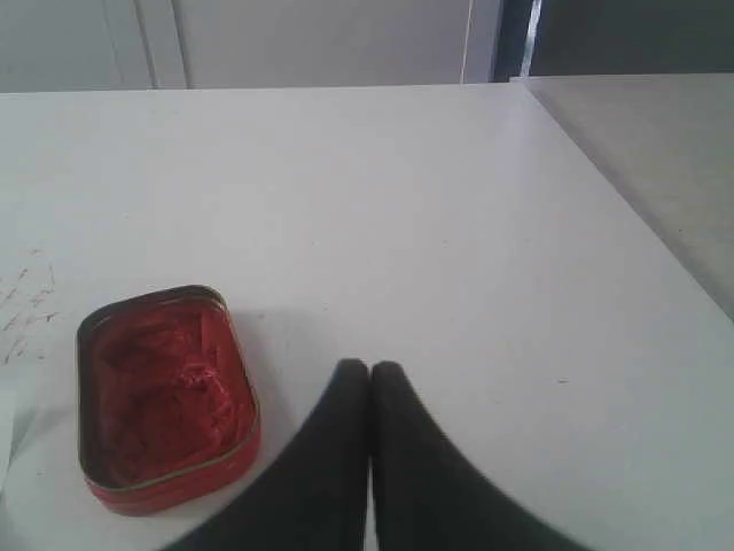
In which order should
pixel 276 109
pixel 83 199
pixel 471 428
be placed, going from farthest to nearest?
pixel 276 109 > pixel 83 199 > pixel 471 428

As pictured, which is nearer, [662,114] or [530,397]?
[530,397]

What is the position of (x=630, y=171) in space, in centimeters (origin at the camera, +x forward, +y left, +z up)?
(54.8, -25.4, 7.6)

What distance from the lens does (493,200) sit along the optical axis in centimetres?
47.3

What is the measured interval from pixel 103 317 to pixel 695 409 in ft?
1.090

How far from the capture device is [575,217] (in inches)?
17.88

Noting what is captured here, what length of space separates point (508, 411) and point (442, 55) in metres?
0.793

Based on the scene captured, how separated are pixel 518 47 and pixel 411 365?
2.557ft

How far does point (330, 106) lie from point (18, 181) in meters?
0.313

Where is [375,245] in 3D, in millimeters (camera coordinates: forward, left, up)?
(420, -7, 4)

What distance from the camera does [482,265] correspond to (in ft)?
1.318

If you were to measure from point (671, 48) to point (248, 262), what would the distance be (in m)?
0.873

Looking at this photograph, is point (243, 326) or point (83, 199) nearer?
point (243, 326)

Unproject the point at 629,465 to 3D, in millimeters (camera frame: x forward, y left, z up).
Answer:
(277, -128, -104)

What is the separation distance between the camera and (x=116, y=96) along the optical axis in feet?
2.128

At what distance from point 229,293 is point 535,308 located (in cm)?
20.0

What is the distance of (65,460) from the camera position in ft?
0.905

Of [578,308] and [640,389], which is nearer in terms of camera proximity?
[640,389]

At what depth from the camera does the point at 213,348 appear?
324mm

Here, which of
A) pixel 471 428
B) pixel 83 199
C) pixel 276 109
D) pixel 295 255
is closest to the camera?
pixel 471 428

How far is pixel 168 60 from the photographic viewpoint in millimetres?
945

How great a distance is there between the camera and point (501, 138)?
56.9 cm

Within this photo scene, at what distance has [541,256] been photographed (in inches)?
16.19
